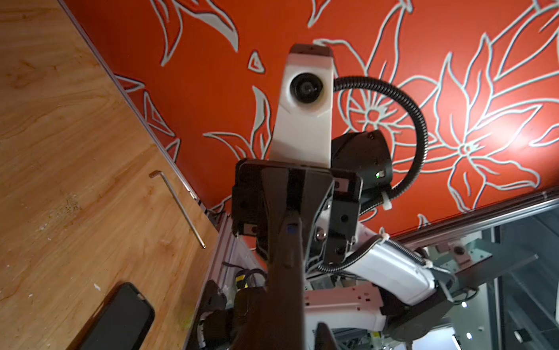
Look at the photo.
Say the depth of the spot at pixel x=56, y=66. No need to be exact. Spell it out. Sixteen inches
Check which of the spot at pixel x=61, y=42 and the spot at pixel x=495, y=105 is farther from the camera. The spot at pixel x=495, y=105
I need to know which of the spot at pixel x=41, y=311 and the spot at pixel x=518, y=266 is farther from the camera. The spot at pixel x=518, y=266
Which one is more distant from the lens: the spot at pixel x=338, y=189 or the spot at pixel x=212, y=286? The spot at pixel x=212, y=286
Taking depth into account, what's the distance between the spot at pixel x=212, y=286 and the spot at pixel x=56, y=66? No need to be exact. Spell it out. Eighteen inches
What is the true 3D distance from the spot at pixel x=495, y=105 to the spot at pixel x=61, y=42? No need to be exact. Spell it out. Thirty-three inches
